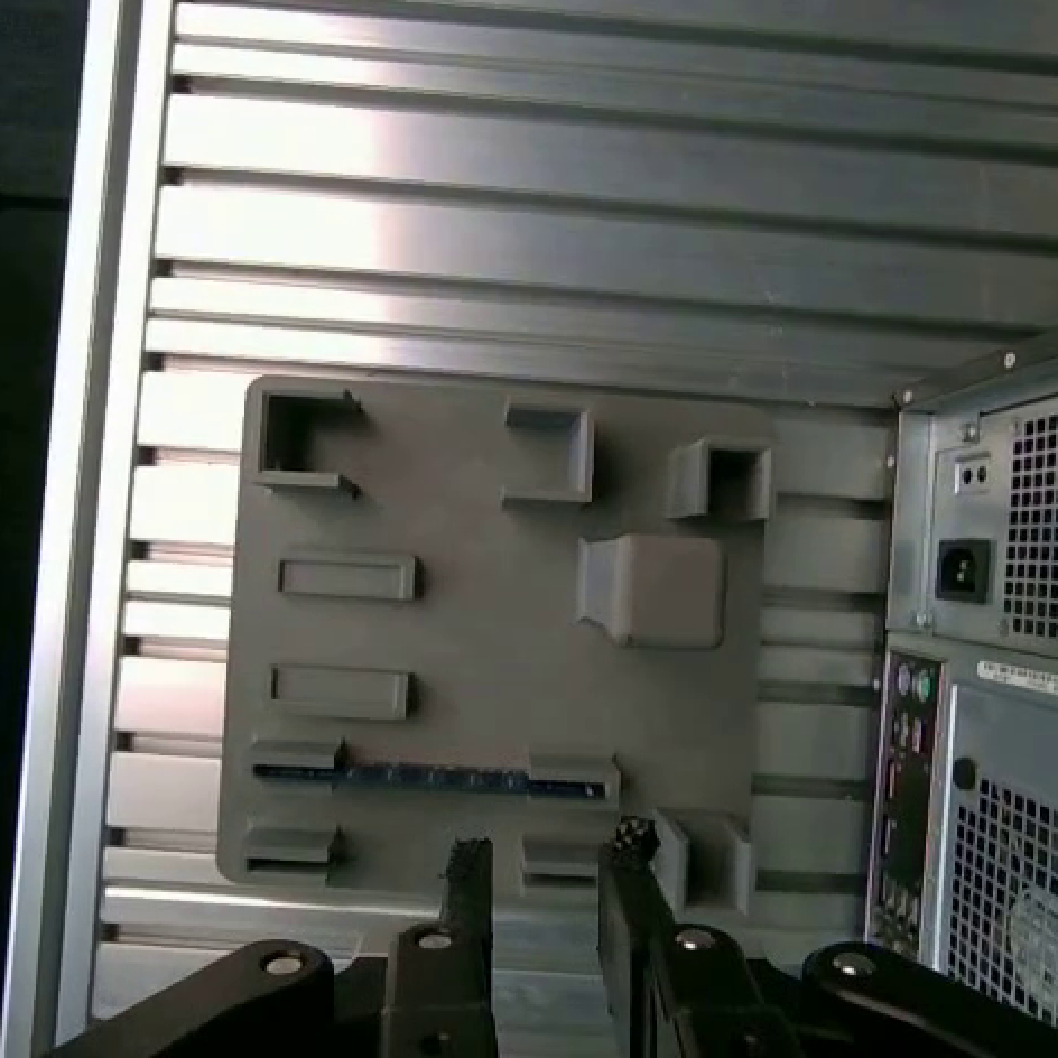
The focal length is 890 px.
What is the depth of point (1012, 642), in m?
0.301
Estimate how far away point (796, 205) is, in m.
0.378
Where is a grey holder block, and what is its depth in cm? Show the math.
Pixel: (653, 588)
Edges: (651, 536), (651, 646)
Span in the image = 646 - 536 = 110 px
Real span ≈ 2.8 cm
Depth = focal length × real span / span in the image = 890 × 2.8 / 110 = 22.7 cm
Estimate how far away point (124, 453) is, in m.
0.371
